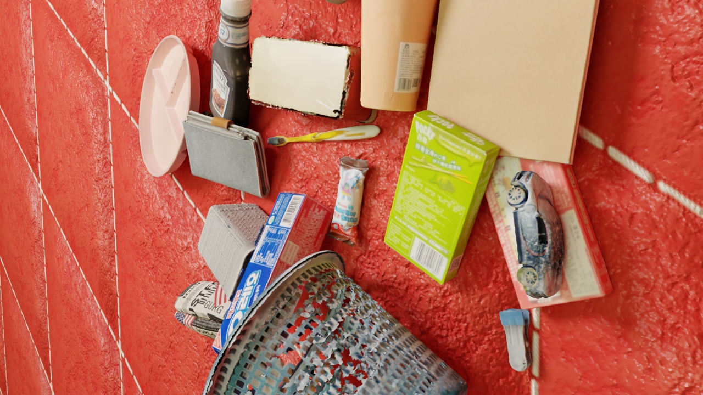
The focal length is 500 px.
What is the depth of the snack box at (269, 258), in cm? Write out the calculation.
Opposite edges: (291, 193), (218, 353)
Physical span ≈ 21.0 cm
Apparent span = √((291 − 218)² + (353 − 193)²) = 176 px
Distance = focal length × physical span / apparent span = 500 × 21.0 / 176 = 59.7 cm
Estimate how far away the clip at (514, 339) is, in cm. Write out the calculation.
Opposite edges: (515, 308), (516, 370)
Physical span ≈ 5.9 cm
Apparent span = √((516 − 515)² + (370 − 308)²) = 62 px
Distance = focal length × physical span / apparent span = 500 × 5.9 / 62 = 47.6 cm
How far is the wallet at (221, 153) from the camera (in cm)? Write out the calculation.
Opposite edges: (190, 110), (266, 195)
Physical span ≈ 16.0 cm
Apparent span = √((266 − 190)² + (195 − 110)²) = 114 px
Distance = focal length × physical span / apparent span = 500 × 16.0 / 114 = 70.2 cm
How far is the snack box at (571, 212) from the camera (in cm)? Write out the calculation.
Opposite edges: (523, 158), (568, 302)
Physical span ≈ 13.4 cm
Apparent span = √((568 − 523)² + (302 − 158)²) = 151 px
Distance = focal length × physical span / apparent span = 500 × 13.4 / 151 = 44.4 cm
